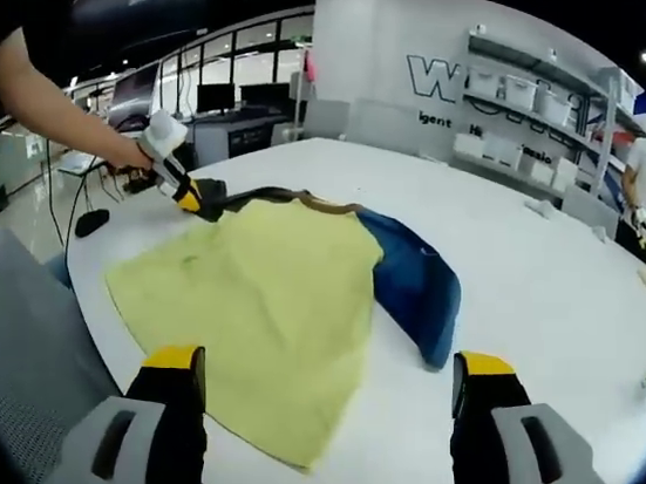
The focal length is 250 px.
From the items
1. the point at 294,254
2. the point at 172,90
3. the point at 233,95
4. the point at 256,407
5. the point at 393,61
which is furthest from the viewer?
the point at 172,90

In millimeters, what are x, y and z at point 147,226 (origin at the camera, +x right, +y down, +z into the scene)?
(-336, -28, 388)

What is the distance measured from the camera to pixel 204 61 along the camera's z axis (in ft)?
12.095

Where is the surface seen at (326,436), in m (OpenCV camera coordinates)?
(0.003, 0.150, 0.148)

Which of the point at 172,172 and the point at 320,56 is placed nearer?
the point at 172,172

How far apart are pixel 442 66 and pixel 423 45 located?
315mm

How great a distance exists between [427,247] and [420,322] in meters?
0.143

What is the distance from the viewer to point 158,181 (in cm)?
35.3

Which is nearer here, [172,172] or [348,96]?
[172,172]

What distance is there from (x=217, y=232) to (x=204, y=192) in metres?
0.150

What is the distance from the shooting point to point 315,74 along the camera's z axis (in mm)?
2317

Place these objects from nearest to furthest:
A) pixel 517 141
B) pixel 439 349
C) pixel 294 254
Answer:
pixel 439 349 → pixel 294 254 → pixel 517 141

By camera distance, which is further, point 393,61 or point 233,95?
point 233,95

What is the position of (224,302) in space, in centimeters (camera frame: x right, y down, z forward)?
(-11.0, 6.9, 25.7)

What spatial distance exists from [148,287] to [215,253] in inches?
4.20

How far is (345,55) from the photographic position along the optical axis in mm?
2111

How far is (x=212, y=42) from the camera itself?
339.1 centimetres

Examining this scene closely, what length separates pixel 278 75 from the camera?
3.226m

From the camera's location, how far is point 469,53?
165.3 cm

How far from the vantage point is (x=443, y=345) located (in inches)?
8.04

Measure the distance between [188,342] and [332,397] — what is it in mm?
149

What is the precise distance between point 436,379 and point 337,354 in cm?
10.3

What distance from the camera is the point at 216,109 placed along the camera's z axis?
2554mm
